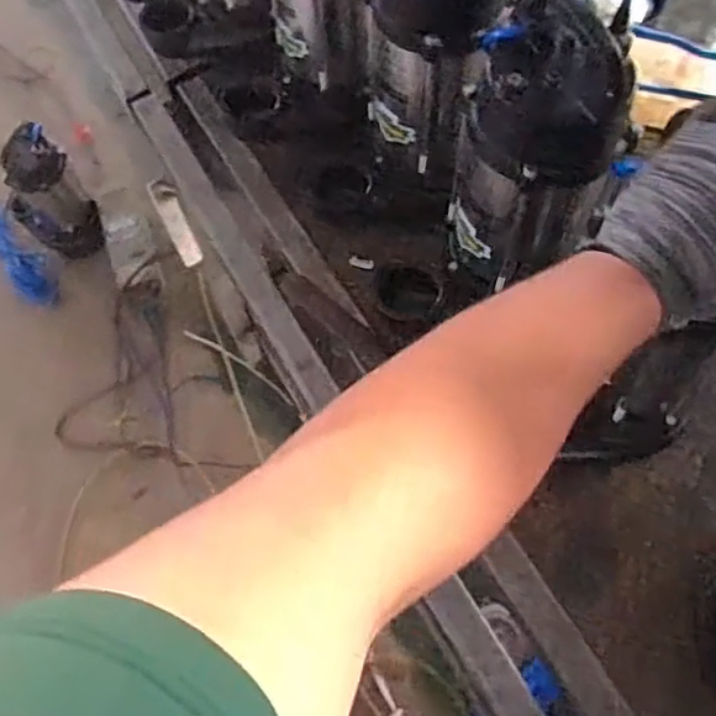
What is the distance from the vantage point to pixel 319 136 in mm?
870

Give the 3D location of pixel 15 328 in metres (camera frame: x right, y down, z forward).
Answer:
(-0.806, -0.072, 1.740)

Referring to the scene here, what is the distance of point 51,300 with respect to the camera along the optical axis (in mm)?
1748

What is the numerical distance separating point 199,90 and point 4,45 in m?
1.616

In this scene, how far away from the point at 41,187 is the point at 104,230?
0.610 ft

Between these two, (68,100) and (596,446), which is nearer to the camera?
(596,446)

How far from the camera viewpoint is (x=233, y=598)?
0.812ft

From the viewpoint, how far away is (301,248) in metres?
0.878

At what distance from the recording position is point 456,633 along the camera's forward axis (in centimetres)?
73.9

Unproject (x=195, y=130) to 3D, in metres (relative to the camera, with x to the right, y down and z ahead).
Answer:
(-0.228, -0.320, 1.009)

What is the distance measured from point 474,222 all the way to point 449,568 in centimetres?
43.2

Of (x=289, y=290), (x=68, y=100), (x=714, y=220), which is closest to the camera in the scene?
(x=714, y=220)

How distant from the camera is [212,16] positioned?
913mm

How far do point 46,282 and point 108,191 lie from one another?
0.263m

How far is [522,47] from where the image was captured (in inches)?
21.55

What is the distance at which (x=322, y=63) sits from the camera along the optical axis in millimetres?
808

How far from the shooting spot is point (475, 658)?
2.378ft

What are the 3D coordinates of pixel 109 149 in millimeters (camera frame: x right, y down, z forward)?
(-735, -615, 2125)

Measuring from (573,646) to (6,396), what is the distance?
136.3 cm

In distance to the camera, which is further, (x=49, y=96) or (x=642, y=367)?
(x=49, y=96)

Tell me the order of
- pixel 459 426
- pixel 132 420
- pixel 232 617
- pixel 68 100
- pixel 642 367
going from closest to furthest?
pixel 232 617 < pixel 459 426 < pixel 642 367 < pixel 132 420 < pixel 68 100

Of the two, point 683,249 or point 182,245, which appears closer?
point 683,249

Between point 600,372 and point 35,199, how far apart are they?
1.480m
